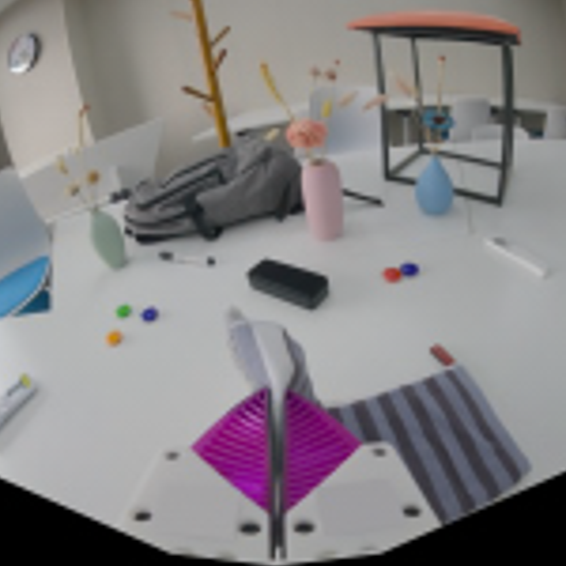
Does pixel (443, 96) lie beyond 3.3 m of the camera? No.
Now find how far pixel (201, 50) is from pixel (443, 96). 2.267 m.
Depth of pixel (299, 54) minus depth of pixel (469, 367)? 1.839 m.
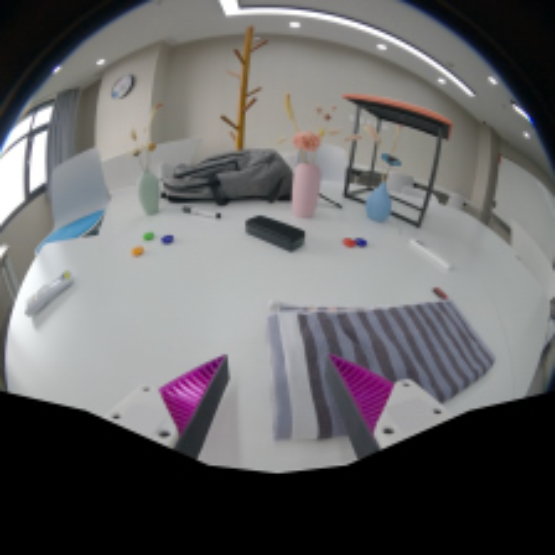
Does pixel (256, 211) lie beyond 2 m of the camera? No.
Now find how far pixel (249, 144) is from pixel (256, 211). 2.255 m.
